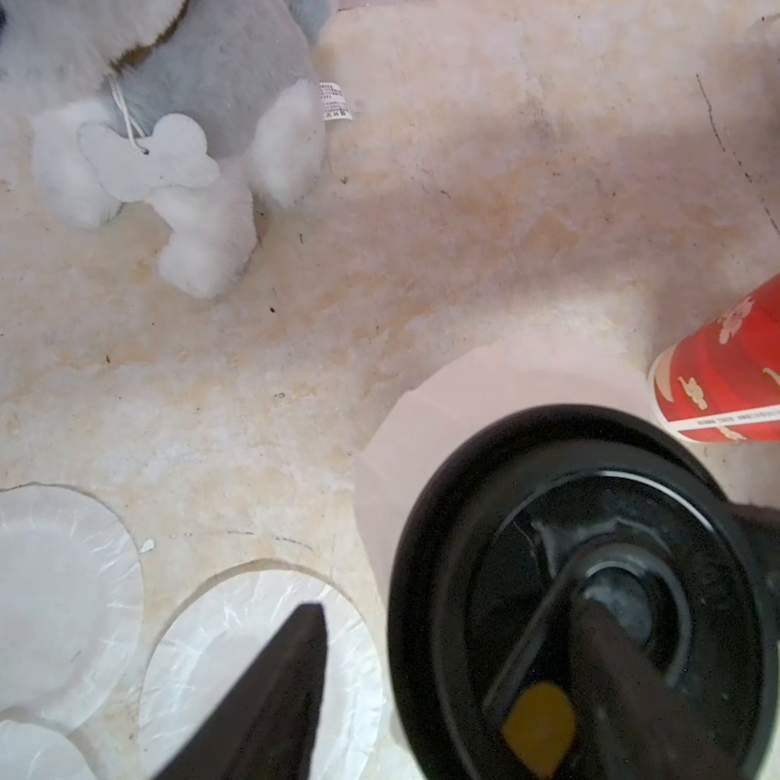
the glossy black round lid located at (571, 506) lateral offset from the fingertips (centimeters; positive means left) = -2.6
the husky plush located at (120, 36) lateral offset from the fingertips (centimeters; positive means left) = 11.3
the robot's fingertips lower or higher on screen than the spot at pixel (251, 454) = lower
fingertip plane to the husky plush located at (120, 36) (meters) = 0.133
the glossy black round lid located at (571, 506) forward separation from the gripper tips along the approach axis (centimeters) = 1.1
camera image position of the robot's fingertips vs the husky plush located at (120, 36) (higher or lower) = lower
